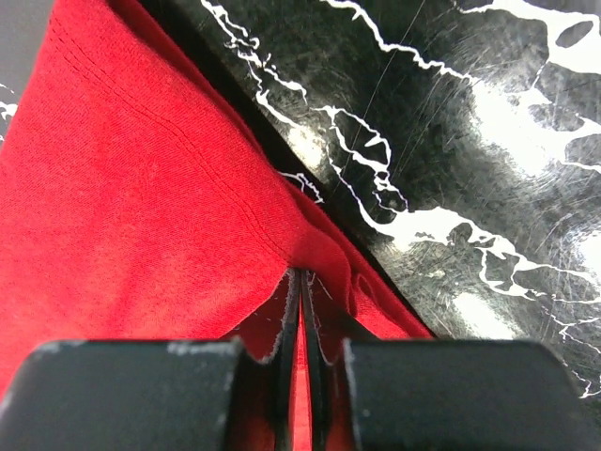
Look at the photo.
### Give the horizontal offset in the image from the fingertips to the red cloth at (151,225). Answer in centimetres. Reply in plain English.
My estimate is 5.9 centimeters to the left.

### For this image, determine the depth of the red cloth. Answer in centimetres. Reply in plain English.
The depth is 14.6 centimeters.

